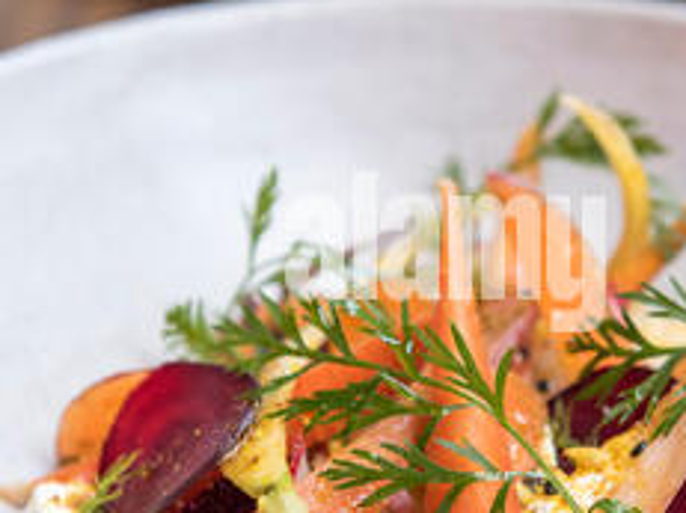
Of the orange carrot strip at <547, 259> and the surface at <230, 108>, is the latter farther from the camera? yes
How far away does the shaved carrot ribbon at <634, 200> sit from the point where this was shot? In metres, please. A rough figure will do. 0.48 m, roughly.
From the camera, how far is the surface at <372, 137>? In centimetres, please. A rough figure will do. 53 cm from the camera.
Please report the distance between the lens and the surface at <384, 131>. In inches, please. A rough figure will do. That's 21 in.
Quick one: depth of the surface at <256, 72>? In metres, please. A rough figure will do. 0.53 m from the camera.
